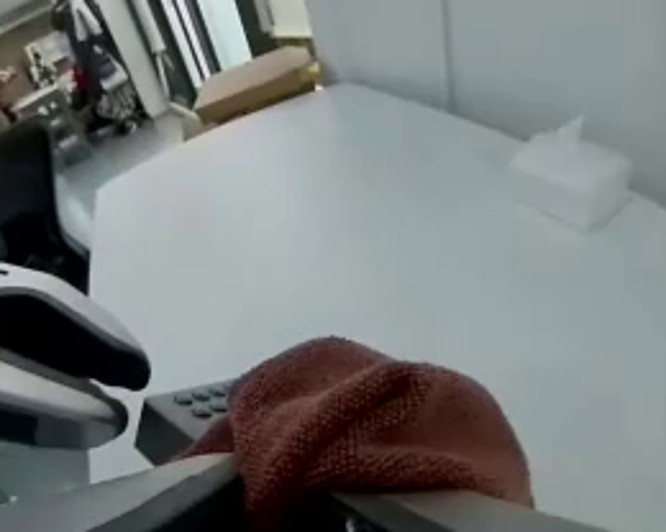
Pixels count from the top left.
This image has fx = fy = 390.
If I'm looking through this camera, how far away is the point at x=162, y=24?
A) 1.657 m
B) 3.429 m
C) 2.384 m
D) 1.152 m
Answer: C
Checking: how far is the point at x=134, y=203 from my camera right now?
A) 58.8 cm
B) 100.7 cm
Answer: A
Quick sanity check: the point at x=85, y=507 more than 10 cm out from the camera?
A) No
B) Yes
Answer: A
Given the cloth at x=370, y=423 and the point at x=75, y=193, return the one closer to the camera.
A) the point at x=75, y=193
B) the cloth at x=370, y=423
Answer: B
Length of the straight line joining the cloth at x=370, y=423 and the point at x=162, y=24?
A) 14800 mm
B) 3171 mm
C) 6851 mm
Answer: B
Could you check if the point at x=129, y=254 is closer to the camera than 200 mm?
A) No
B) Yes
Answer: A
